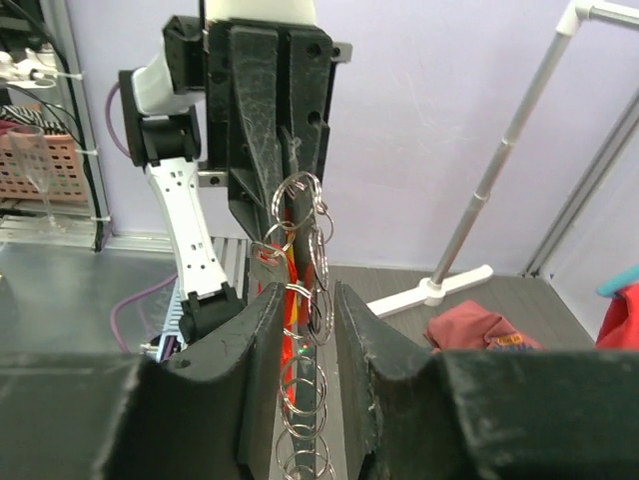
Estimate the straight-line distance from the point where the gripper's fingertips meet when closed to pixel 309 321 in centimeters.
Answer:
1.1

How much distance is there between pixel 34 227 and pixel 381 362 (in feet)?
3.113

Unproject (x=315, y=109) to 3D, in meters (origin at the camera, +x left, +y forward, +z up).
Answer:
(0.000, 0.199, 0.068)

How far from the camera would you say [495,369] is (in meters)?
0.034

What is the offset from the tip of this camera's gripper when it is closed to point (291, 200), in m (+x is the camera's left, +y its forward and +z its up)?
(0.008, 0.032, 0.038)

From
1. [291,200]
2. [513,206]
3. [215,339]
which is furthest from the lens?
[513,206]

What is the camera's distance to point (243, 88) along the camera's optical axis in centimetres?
18.8

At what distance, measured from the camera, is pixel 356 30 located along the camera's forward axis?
643 mm

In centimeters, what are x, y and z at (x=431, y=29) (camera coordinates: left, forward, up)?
(-19.7, 65.0, 35.9)

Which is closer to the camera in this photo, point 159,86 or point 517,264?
point 159,86

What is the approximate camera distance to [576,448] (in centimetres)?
3.0

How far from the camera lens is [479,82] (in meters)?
0.706

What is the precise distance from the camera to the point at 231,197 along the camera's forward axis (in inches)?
9.23

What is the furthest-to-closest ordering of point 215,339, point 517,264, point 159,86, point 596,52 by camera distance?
point 517,264 > point 596,52 > point 159,86 > point 215,339

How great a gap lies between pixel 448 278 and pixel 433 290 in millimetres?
71

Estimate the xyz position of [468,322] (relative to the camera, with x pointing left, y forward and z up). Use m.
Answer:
(-0.262, 0.662, -0.132)

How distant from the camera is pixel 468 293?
857 millimetres

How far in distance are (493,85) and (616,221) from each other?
38.2cm

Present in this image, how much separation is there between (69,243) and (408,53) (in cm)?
74.4

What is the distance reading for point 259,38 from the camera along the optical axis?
184 millimetres

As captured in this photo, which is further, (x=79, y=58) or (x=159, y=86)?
(x=79, y=58)

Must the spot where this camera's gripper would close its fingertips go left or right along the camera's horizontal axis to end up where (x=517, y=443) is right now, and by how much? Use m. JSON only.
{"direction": "right", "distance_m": 0.018}

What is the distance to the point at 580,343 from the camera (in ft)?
2.585

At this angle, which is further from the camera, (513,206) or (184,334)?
(513,206)

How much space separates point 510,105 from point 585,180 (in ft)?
0.877

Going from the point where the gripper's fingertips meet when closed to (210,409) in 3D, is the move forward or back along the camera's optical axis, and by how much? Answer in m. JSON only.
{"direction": "back", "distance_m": 0.099}

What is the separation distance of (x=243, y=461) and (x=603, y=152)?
976 millimetres
